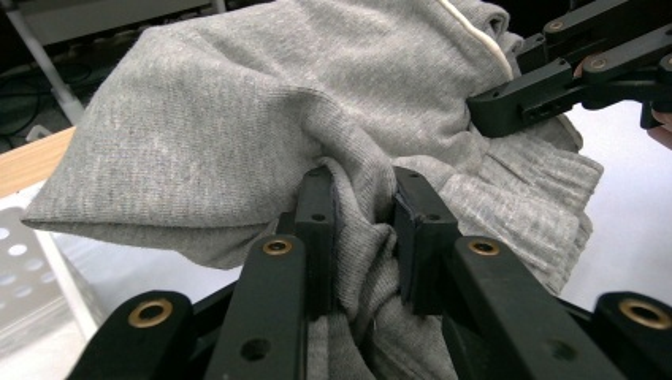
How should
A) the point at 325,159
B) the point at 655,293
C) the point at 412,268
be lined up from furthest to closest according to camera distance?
the point at 655,293 > the point at 325,159 > the point at 412,268

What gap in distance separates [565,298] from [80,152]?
30.7 centimetres

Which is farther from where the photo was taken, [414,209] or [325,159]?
[325,159]

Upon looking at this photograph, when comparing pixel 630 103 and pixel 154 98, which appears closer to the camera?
pixel 154 98

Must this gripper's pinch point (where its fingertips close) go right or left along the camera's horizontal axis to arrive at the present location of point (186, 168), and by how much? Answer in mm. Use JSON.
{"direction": "left", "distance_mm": 51}

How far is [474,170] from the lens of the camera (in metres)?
0.155

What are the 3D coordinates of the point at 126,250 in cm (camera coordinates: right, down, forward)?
(-16.6, 4.8, 26.9)

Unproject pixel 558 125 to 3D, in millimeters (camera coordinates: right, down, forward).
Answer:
(109, -32, 167)

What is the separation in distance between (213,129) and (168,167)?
16 mm

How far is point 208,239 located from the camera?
11.2cm

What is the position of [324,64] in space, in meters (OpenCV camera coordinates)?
(-0.005, -0.049, 0.133)

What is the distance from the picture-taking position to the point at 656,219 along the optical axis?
1.028 ft

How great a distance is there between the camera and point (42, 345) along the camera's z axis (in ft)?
0.717

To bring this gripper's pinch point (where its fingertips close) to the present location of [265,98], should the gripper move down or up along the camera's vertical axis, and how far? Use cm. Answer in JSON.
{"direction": "up", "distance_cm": 3.3}

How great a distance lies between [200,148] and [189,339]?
54 mm

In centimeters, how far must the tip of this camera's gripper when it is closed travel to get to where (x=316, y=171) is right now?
2.2

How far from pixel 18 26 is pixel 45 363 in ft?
4.612

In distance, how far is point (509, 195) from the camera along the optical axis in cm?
13.7

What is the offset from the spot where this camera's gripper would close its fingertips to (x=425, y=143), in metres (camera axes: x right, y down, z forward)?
(0.026, -0.026, 0.022)

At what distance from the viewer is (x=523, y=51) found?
154 mm

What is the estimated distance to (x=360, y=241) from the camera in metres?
0.093

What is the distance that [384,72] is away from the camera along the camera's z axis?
0.457 ft

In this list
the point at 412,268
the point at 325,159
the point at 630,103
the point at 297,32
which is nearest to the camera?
the point at 412,268

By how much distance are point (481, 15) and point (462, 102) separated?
0.037 meters

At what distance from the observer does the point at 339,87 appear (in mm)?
133

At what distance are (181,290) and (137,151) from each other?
0.187 metres

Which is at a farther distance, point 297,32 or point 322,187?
point 297,32
